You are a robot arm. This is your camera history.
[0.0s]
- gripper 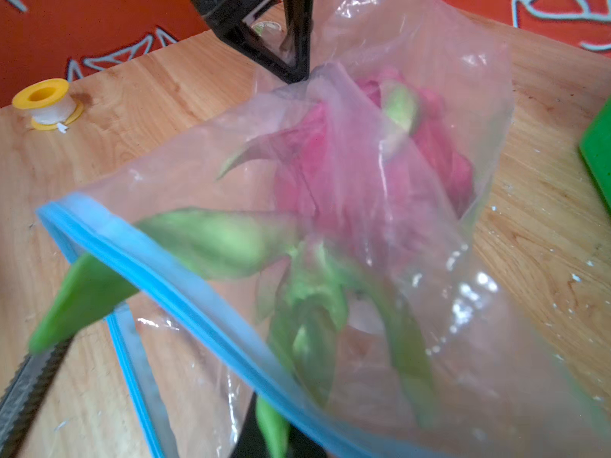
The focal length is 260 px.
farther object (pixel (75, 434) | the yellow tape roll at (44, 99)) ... yellow tape roll at (44, 99)
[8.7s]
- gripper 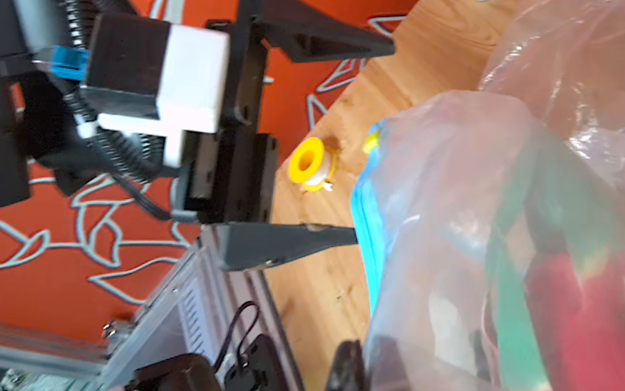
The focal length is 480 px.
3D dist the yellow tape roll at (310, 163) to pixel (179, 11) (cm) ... 23.2
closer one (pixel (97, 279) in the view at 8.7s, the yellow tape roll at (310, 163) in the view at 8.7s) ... yellow tape roll at (310, 163) in the view at 8.7s
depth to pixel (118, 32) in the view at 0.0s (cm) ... 35.3
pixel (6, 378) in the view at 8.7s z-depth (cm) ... 95.9
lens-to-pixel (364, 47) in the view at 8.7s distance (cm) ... 27.0
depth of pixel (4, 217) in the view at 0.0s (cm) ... 20.0
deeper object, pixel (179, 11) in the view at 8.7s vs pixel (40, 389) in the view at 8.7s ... pixel (40, 389) in the view at 8.7s
